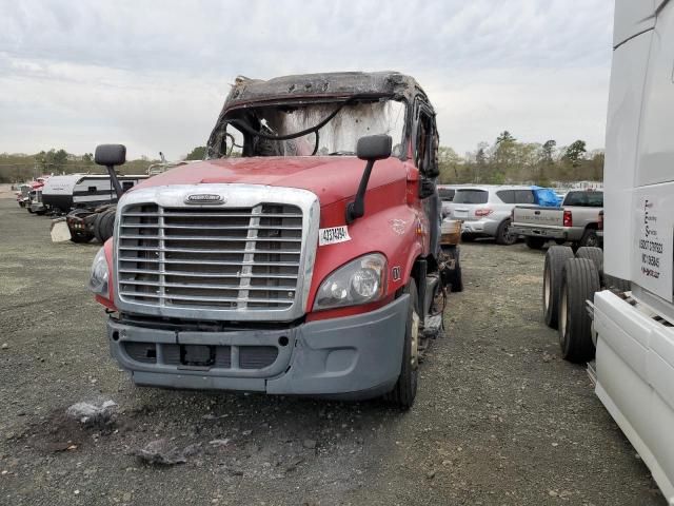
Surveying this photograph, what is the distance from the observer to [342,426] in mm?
3898

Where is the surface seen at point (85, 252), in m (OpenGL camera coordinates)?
(-6.33, 0.01, -13.95)

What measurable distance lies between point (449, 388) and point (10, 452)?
3.22 m

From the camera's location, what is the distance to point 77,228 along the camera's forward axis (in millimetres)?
15641

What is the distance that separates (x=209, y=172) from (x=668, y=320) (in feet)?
9.64

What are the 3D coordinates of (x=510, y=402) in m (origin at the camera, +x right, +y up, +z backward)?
(1.36, -1.17, -4.35)

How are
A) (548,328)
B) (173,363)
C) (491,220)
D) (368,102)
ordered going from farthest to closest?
(491,220), (548,328), (368,102), (173,363)

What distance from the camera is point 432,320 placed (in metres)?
5.38

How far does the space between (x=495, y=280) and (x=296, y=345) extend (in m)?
7.36

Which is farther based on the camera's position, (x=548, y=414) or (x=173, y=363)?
(x=548, y=414)

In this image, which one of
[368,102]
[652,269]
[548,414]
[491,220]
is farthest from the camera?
[491,220]

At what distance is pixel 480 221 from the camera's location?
15906 millimetres

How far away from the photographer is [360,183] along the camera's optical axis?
3.49m

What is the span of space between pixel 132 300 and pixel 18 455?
1.19 m

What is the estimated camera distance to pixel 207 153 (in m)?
5.33

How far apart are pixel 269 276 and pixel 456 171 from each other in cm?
5130

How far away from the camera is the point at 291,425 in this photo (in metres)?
3.93

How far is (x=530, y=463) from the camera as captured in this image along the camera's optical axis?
341 cm

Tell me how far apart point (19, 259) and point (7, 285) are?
11.7ft

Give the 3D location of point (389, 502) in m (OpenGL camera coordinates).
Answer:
(0.28, -1.35, -3.00)

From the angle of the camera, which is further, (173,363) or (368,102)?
(368,102)

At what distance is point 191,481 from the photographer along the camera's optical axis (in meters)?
3.22

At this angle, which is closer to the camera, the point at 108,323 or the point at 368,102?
the point at 108,323
